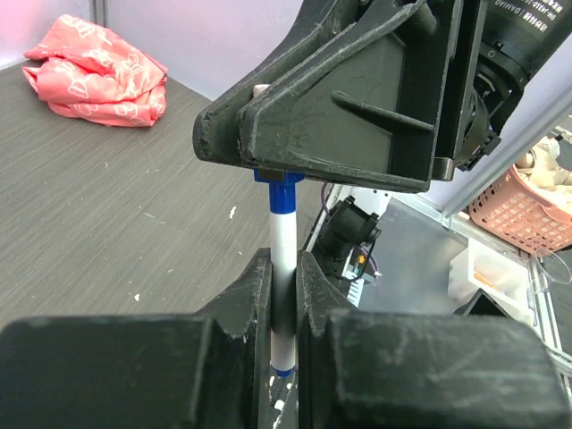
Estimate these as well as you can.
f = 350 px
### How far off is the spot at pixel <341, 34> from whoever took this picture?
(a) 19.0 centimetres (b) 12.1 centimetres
b

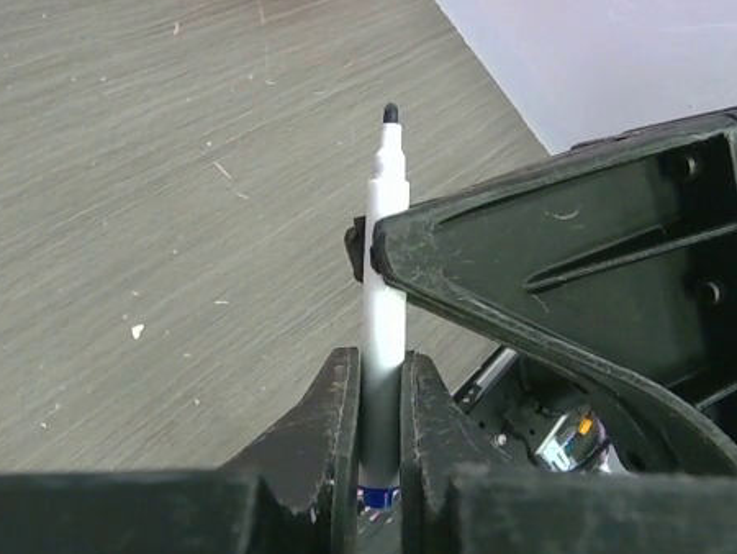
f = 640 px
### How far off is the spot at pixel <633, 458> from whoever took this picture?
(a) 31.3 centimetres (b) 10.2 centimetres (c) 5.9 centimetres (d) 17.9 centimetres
d

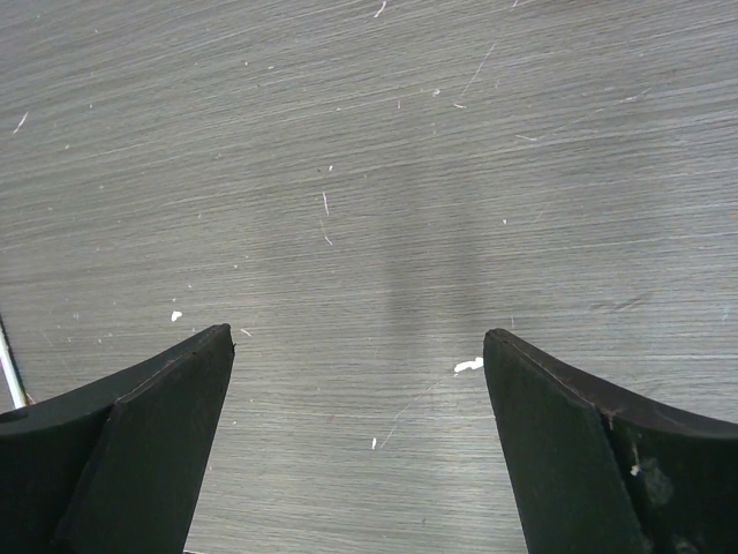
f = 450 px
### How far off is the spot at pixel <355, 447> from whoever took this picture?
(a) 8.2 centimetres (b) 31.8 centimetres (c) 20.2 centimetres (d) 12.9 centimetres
b

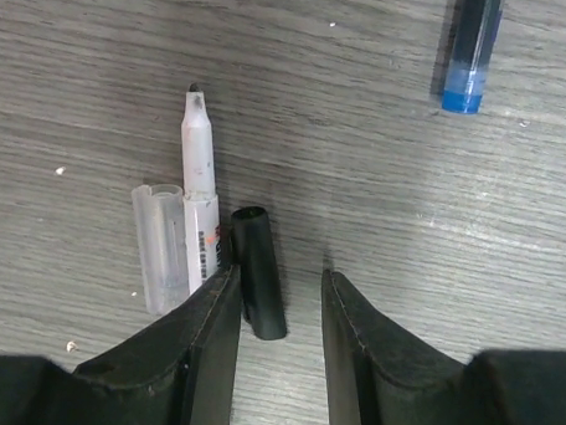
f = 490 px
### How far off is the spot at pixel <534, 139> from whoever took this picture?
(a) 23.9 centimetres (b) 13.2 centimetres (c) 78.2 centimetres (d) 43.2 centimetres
b

